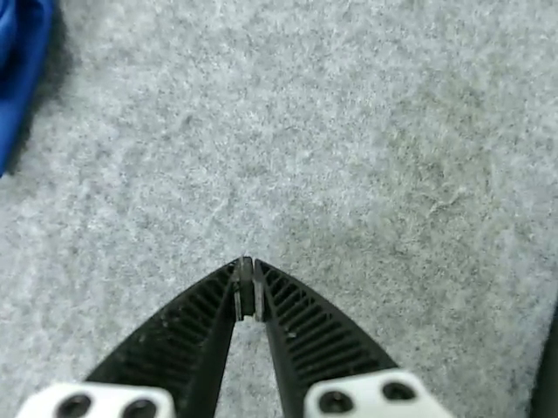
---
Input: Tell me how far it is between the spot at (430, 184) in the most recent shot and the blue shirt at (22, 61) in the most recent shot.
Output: Looks like 15.5 cm.
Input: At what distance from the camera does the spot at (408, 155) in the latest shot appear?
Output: I'd estimate 16.0 cm.
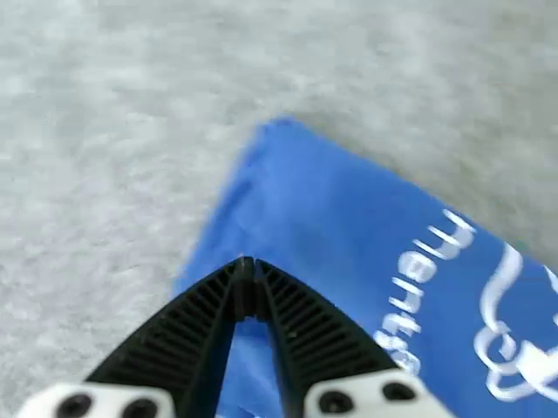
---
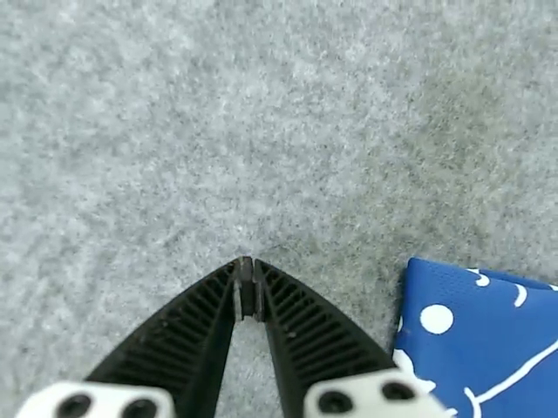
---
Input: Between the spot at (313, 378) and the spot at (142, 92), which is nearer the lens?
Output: Pretty sure it's the spot at (313, 378).
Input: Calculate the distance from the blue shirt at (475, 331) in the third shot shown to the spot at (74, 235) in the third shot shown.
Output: Somewhere around 13.8 cm.
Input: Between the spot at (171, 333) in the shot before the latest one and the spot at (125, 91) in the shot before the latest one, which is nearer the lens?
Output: Closer: the spot at (171, 333) in the shot before the latest one
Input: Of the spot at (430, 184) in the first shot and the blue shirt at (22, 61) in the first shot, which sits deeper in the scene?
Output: The spot at (430, 184) in the first shot is the more distant one.
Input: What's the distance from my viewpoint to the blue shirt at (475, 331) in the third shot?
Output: Depth: 13.5 cm.
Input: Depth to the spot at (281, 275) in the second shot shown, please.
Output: Maybe 11.6 cm.
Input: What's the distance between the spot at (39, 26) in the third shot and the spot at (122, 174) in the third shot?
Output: Estimated: 5.2 cm.
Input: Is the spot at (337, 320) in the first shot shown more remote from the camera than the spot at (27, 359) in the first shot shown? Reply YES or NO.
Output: NO.
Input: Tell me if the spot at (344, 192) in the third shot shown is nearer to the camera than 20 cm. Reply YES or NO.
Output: YES.
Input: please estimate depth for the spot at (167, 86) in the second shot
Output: 14.0 cm, roughly.
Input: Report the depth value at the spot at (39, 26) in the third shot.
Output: Looks like 12.4 cm.
